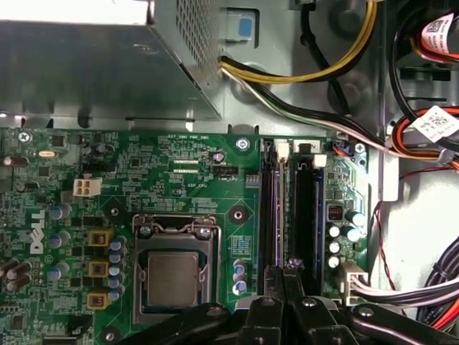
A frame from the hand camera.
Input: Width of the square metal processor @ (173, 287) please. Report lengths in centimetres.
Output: Looks like 3 centimetres.
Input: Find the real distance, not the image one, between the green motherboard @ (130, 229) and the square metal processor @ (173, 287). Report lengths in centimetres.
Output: My estimate is 4 centimetres.
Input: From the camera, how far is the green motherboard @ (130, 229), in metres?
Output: Approximately 0.20 metres.
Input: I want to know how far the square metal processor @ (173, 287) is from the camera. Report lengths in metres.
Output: About 0.19 metres.
